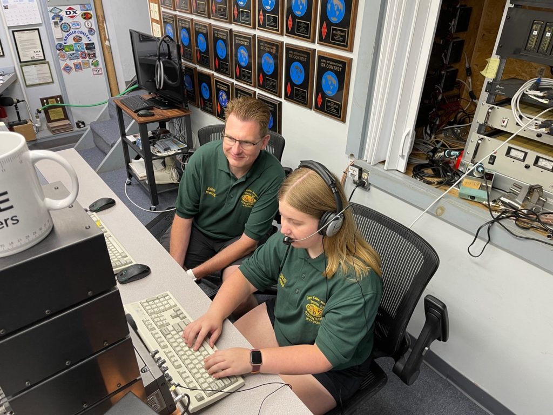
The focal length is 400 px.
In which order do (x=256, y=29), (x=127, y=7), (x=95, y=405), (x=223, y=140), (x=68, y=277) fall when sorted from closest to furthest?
(x=68, y=277) < (x=95, y=405) < (x=223, y=140) < (x=256, y=29) < (x=127, y=7)

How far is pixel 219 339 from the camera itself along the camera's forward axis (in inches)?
43.2

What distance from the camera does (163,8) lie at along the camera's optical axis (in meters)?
3.06

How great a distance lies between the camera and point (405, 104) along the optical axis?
5.70 ft

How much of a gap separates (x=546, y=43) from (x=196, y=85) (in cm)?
229

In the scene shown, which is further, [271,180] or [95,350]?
[271,180]

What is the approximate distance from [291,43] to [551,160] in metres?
1.30

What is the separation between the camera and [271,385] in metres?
0.98

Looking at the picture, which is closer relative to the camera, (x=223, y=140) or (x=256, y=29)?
(x=223, y=140)

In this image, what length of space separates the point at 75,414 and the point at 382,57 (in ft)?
5.15

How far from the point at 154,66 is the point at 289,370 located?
2.56 m

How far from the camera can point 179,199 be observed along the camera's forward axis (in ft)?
5.86

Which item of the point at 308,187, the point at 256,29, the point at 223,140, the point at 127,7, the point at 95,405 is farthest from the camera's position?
the point at 127,7

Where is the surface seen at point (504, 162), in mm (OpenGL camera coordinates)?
(867, 169, -1503)

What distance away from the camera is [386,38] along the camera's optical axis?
1.59 meters

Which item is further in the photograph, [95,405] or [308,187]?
[308,187]

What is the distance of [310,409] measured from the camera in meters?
1.14

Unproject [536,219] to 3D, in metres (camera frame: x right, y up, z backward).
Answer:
(0.93, -0.04, -1.41)

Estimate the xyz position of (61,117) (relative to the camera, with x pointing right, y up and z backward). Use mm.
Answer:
(-2315, 967, -4254)

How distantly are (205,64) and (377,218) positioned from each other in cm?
196

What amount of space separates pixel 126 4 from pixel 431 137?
3.26m

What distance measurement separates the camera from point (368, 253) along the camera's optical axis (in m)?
1.15

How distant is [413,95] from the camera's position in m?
1.72
